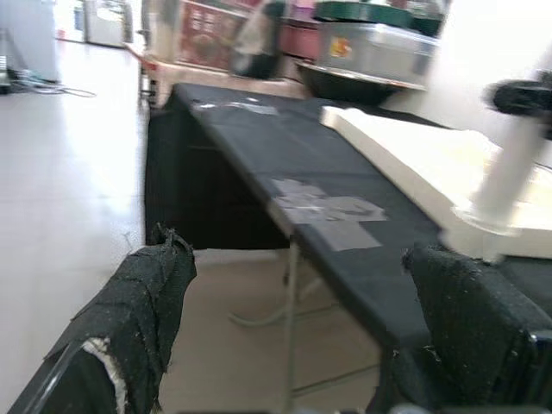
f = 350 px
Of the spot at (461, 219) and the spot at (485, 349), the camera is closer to the spot at (485, 349).
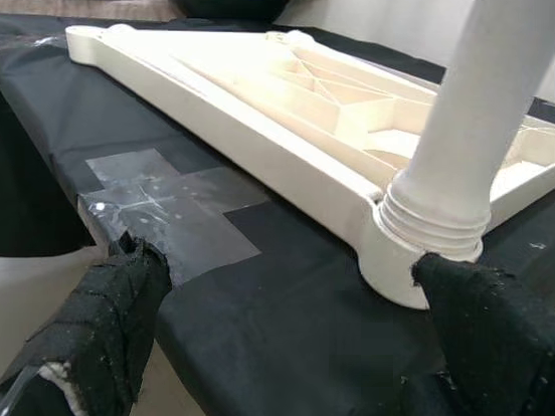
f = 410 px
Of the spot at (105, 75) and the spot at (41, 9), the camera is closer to the spot at (105, 75).
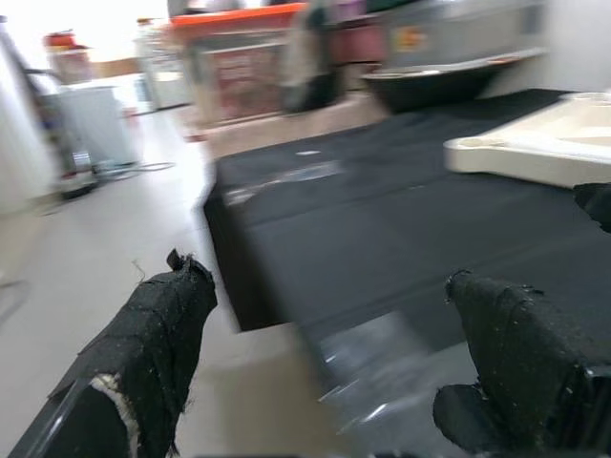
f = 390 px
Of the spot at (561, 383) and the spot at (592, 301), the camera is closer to the spot at (561, 383).
